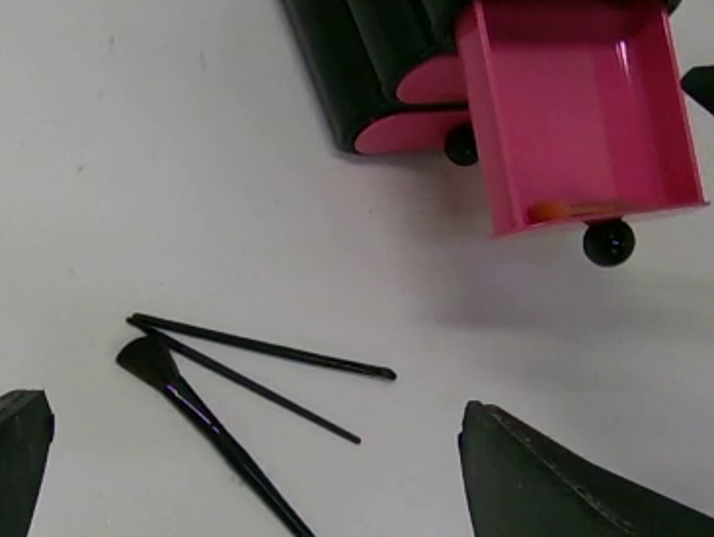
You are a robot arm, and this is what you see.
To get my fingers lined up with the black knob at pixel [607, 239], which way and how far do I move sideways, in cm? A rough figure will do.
20cm right
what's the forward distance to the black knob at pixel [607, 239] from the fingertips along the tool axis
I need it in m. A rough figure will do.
0.26m
